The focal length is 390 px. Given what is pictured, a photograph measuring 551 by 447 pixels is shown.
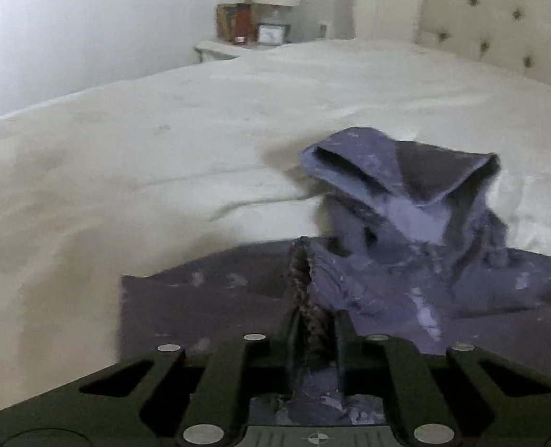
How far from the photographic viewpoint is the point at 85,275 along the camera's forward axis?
0.893ft

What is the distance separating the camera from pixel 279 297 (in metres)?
0.271

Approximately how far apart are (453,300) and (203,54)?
4.784 ft

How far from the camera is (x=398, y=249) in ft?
1.073

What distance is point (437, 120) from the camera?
65.4 centimetres

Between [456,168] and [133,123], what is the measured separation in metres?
0.410

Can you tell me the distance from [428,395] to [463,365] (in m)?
0.017

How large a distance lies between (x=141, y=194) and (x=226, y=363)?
0.306m

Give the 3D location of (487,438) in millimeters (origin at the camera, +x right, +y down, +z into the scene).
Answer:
(35, 37, 52)

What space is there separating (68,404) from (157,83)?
0.670 m

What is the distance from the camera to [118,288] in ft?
0.879

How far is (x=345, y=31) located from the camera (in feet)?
4.748

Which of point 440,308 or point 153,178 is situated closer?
point 440,308

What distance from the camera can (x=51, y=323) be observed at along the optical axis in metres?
0.232

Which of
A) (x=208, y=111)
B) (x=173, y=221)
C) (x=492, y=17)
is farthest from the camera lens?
(x=492, y=17)

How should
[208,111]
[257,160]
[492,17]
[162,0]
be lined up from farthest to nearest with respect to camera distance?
[162,0] > [492,17] > [208,111] > [257,160]

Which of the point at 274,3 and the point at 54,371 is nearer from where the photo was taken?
the point at 54,371

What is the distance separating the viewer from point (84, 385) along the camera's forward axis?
7.5 centimetres

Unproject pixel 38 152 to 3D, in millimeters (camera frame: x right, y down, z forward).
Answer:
(-288, -86, 405)

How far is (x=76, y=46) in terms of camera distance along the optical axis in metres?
1.092

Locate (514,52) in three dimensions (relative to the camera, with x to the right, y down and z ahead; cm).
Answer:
(77.8, -58.4, 103.6)

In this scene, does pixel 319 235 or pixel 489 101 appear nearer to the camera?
pixel 319 235

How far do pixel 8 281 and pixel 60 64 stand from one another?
112.1 centimetres
